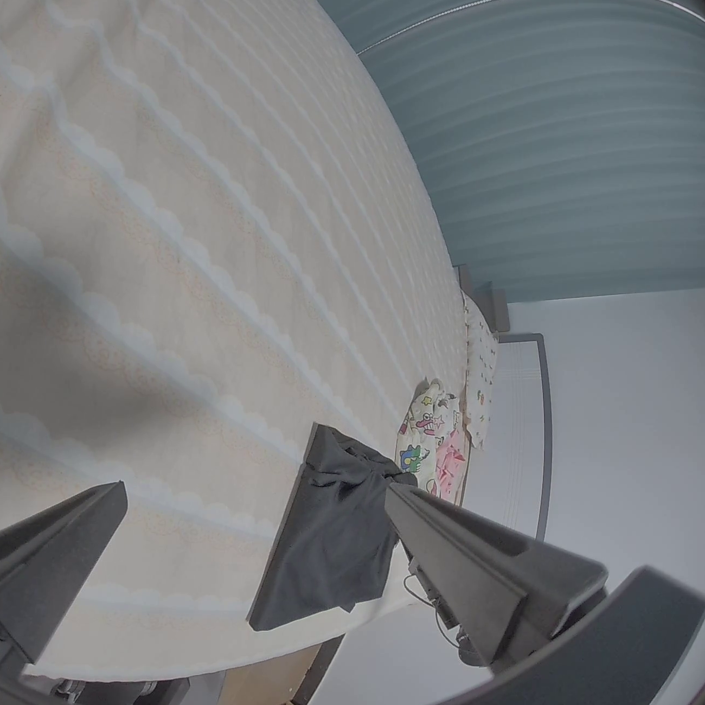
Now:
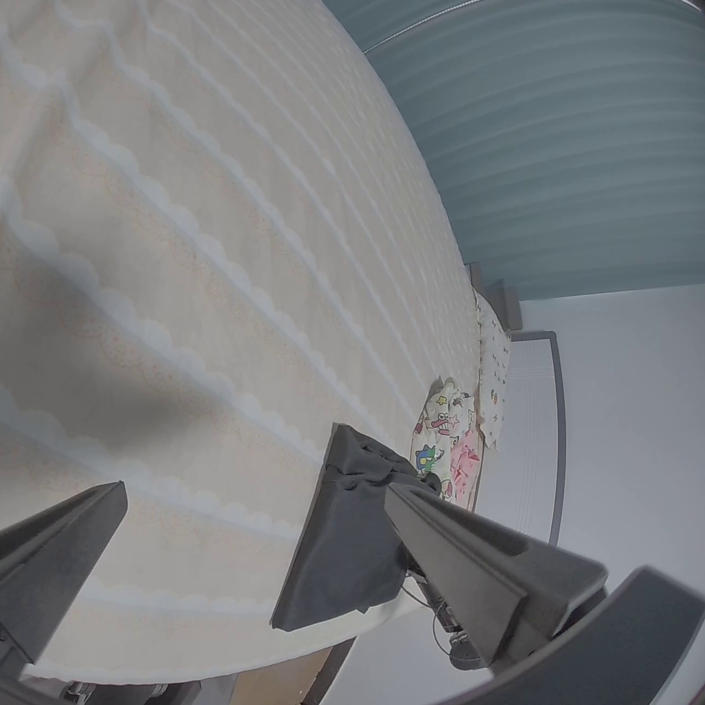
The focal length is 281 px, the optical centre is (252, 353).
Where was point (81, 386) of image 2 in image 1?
[65, 389]
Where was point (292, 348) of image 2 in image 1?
[275, 351]
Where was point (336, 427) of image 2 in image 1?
[316, 427]
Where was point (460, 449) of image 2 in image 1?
[445, 450]
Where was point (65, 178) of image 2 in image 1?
[50, 182]
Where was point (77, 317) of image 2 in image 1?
[61, 321]
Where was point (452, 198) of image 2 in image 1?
[442, 200]
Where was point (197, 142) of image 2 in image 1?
[184, 145]
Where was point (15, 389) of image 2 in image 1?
[1, 392]
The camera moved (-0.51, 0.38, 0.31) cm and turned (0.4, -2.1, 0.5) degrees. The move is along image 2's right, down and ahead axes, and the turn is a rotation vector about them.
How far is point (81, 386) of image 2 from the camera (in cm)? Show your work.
In image 1: (65, 389)
Lens distortion: too large to triangulate
Depth by eye ≈ 13.3 cm
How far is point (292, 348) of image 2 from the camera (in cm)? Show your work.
In image 1: (275, 351)
Lens distortion: small
With the camera's turn undone = (275, 351) rotated by (-0.4, 2.1, -0.5) degrees = (285, 353)
Shift in x = 285 − 292 = -7 px, too small to triangulate
Depth by eye ≈ 24.3 cm
